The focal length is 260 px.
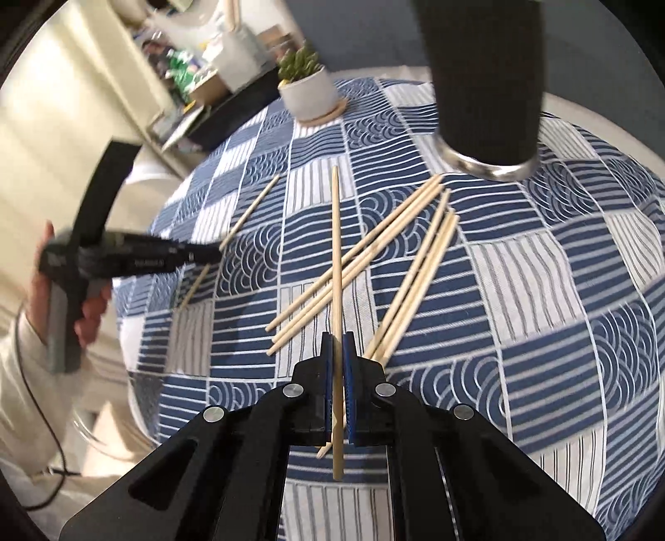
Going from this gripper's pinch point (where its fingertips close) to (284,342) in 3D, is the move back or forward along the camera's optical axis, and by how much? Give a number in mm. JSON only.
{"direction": "forward", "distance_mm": 52}

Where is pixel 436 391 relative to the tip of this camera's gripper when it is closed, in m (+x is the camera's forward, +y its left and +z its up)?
(0.000, -0.060, -0.030)

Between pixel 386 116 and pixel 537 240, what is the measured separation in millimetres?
229

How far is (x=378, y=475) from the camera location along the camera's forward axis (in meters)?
0.116

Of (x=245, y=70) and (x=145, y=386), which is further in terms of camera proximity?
(x=245, y=70)

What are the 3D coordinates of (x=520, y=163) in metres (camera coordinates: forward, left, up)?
(0.160, -0.165, 0.098)

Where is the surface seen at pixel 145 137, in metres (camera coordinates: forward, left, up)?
(0.696, 0.735, 0.551)

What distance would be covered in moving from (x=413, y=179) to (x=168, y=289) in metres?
0.301

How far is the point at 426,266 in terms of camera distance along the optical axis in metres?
0.166

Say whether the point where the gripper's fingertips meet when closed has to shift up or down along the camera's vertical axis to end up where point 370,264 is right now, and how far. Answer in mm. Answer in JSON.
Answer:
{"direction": "up", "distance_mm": 46}

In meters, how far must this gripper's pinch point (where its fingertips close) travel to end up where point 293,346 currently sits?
0.058

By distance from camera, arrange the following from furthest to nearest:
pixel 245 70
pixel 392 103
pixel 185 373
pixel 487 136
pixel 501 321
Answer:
pixel 245 70 → pixel 392 103 → pixel 185 373 → pixel 487 136 → pixel 501 321

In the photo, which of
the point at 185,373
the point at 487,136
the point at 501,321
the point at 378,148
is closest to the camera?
the point at 501,321

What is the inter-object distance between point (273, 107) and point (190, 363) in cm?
48.4

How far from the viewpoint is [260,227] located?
0.252 meters

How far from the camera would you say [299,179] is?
0.865ft

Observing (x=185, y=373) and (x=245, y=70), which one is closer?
(x=185, y=373)

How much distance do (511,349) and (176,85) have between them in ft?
3.920

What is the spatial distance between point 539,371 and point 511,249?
8.6cm

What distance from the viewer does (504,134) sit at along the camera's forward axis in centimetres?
14.3

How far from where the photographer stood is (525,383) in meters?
0.108

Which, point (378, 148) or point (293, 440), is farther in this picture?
point (378, 148)

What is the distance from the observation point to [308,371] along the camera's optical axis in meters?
0.096

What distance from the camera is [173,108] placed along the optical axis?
713mm

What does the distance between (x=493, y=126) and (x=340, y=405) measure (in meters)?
0.217

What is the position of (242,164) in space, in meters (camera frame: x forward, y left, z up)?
(0.345, 0.135, 0.170)

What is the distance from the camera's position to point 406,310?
0.158m
